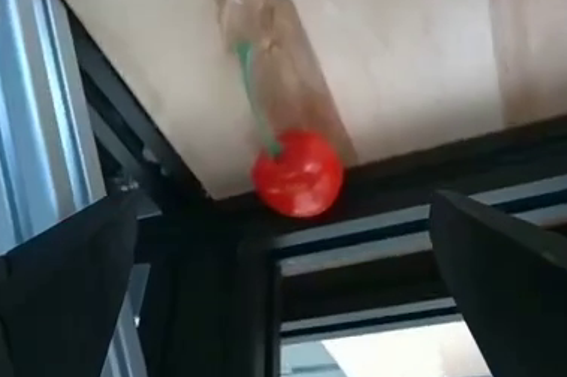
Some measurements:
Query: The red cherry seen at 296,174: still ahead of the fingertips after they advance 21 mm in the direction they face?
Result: yes
